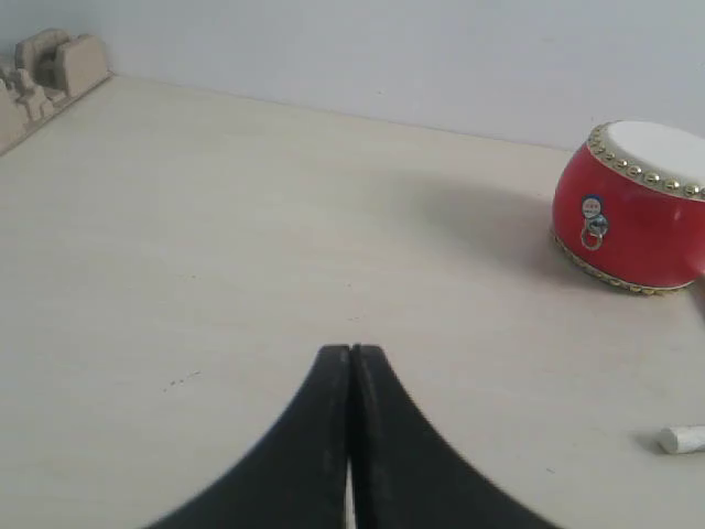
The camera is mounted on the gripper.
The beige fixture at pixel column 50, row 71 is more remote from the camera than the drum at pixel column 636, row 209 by 0.203 m.
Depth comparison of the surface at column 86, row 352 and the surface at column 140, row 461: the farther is the surface at column 86, row 352.
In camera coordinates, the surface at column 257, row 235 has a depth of 0.443 m.
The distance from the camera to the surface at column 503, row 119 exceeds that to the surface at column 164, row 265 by 0.242 m.
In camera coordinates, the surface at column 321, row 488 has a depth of 0.066 m.
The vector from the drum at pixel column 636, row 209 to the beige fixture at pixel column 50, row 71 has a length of 0.603 m.
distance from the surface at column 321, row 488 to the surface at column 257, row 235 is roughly 0.385 m
